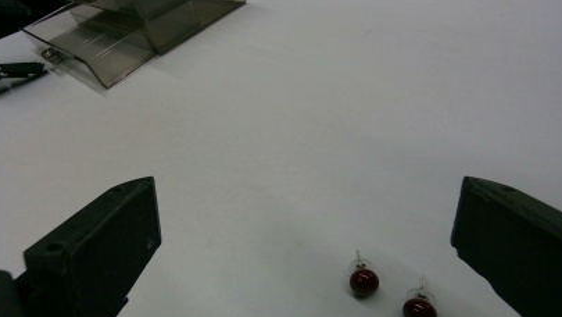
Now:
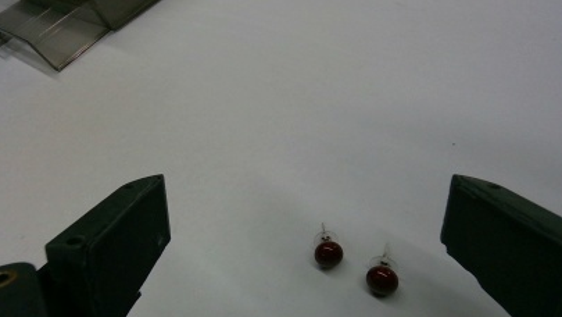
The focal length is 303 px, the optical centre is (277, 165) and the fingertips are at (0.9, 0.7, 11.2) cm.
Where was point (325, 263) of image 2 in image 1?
[360, 291]
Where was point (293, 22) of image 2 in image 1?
[329, 55]
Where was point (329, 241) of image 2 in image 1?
[364, 268]
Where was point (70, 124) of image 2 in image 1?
[113, 138]
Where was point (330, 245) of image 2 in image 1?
[366, 273]
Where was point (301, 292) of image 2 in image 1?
out of view
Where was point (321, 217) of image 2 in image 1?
[354, 245]
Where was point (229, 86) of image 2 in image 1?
[265, 112]
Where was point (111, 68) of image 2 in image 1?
[155, 89]
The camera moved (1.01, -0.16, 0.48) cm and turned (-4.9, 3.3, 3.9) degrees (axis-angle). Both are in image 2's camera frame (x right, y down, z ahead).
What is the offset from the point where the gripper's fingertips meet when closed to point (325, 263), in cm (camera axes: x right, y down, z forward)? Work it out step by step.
Same point in image 1: (360, 291)
Lens distortion: small
Corrected for the turn = (360, 291) rotated by (4.9, -3.3, -3.9) degrees = (346, 255)
Shift in x = 346 - 325 = 21 px
Pixels from centre = 346 - 277 = 69 px
Depth = (focal length * move right - pixels from centre * move ahead) / shift = (303 * 1.01 - 69 * 0.48) / 21 = (306.03 - 33.12) / 21 = 272.91 / 21 = 13.0 cm
Right of the camera = (x - centre x) * depth / focal length = (325 - 277) * 13.0 / 303 = 2.1 cm
Down from the camera = (y - centre y) * depth / focal length = (263 - 165) * 13.0 / 303 = 4.2 cm
Offset = (right, down, depth) - fingertips = (2.1, 4.2, 13.0) - (0.9, 0.7, 11.2) = (1.2, 3.5, 1.8) cm
Would closing now pinch that exact spot? no
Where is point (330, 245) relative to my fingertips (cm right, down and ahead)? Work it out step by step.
Same point in image 1: (366, 273)
Lens distortion: small
Corrected for the turn = (366, 273) rotated by (4.9, -3.3, -3.9) degrees = (351, 238)
Shift in x = 351 - 330 = 21 px
Pixels from centre = 351 - 277 = 74 px
Depth = (focal length * move right - pixels from centre * move ahead) / shift = (303 * 1.01 - 74 * 0.48) / 21 = (306.03 - 35.52) / 21 = 270.51 / 21 = 12.9 cm
Right of the camera = (x - centre x) * depth / focal length = (330 - 277) * 12.9 / 303 = 2.3 cm
Down from the camera = (y - centre y) * depth / focal length = (245 - 165) * 12.9 / 303 = 3.4 cm
Offset = (right, down, depth) - fingertips = (2.3, 3.4, 12.9) - (0.9, 0.7, 11.2) = (1.4, 2.7, 1.7) cm
Would closing now pinch that exact spot? no
